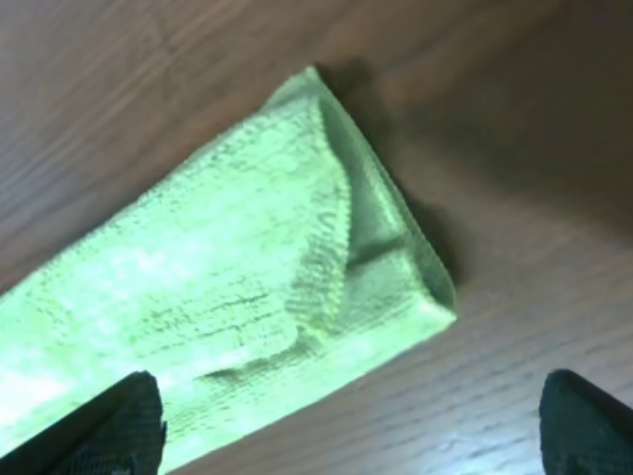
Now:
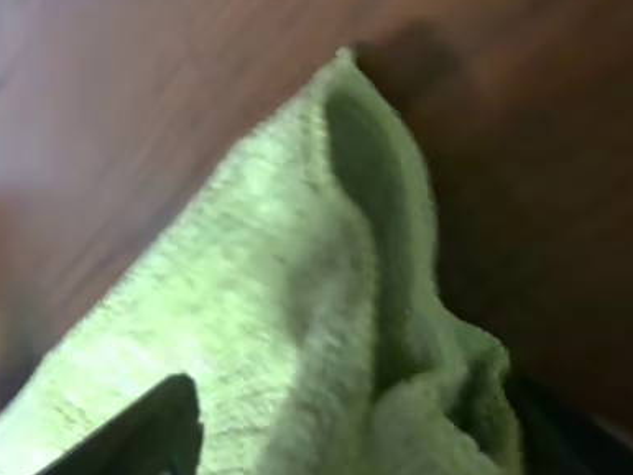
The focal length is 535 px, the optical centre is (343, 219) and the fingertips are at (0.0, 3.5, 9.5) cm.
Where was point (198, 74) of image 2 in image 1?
[172, 59]
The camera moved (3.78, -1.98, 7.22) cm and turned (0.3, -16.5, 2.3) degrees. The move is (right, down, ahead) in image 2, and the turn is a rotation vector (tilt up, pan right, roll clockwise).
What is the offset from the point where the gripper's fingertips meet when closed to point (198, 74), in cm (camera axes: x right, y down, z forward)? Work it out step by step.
Match in image 1: (172, 59)
Lens distortion: small
With the camera's turn undone = (172, 59) rotated by (-0.3, 16.5, -2.3) degrees = (326, 73)
Parallax in x = 326 - 198 = 128 px
Pixels from centre = 326 - 343 = -17 px
Depth = (focal length × move right - pixels from centre × move ahead) / parallax = (535 × 3.78 - (-17) × 7.22) / 128 = (2022.3 - (-122.74)) / 128 = 2145.04 / 128 = 16.8 cm
Right of the camera = (x - centre x) × depth / focal length = (198 - 343) × 16.8 / 535 = -4.6 cm
Down from the camera = (y - centre y) × depth / focal length = (74 - 219) × 16.8 / 535 = -4.6 cm
From the fingertips = (right, down, depth) - fingertips = (-4.6, -4.6, 16.8) - (0.0, 3.5, 9.5) = (-4.6, -8.1, 7.3) cm
Is that point where the fingertips would close? no
